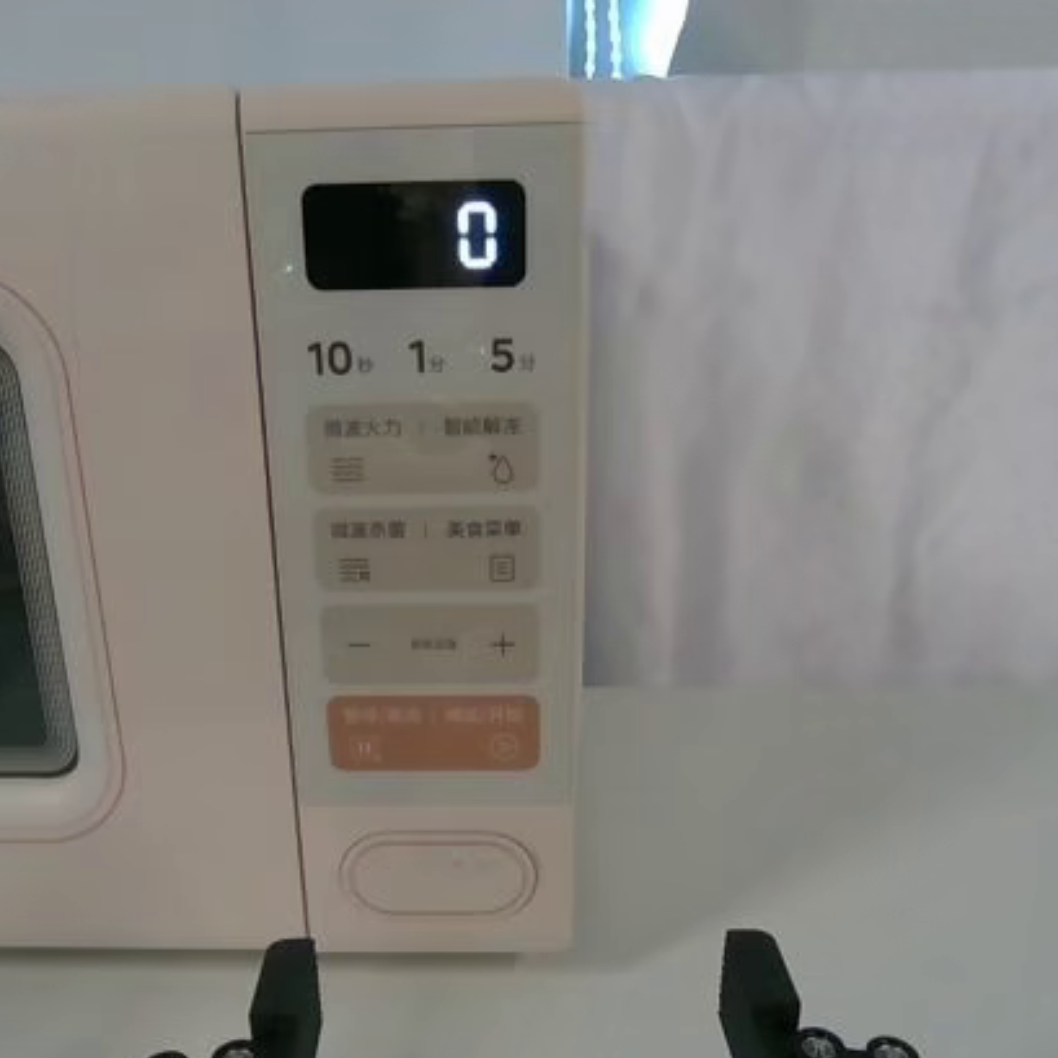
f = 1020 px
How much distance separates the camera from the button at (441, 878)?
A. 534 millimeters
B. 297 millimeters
B. 297 millimeters
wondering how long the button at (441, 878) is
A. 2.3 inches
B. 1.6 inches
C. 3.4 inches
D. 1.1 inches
A. 2.3 inches
